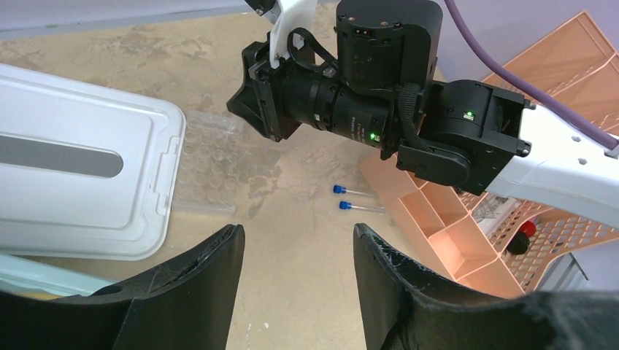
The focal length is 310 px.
To line up with the white lid at (x=91, y=136), the gripper must shift left.
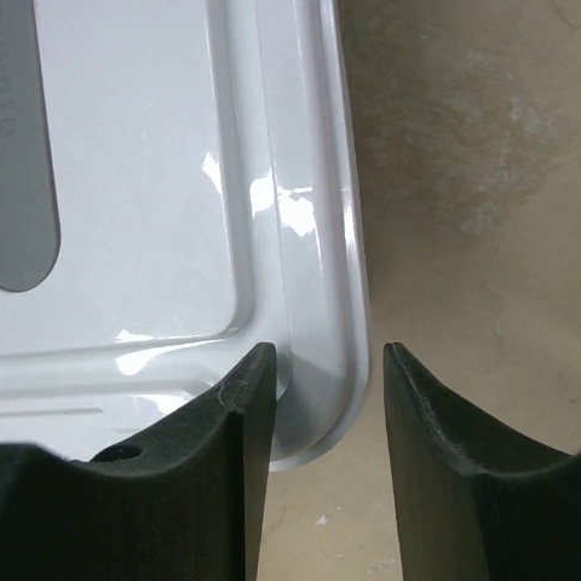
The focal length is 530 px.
To line up with the white lid at (x=195, y=259), the gripper must shift left.
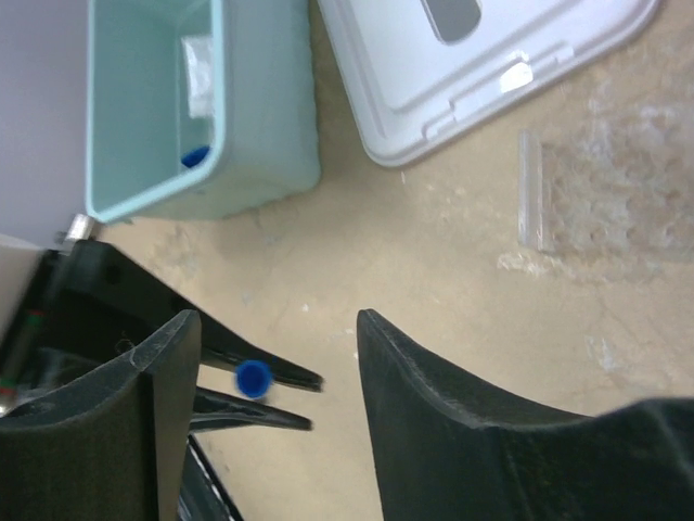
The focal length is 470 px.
To line up with the teal plastic bin at (x=259, y=167), the gripper must shift left.
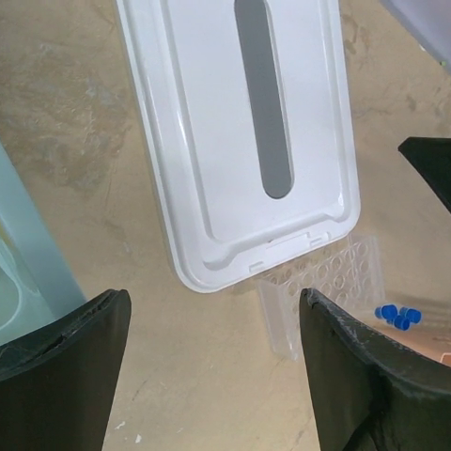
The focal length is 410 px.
To line up with the white lid at (x=238, y=230), the gripper must shift right.
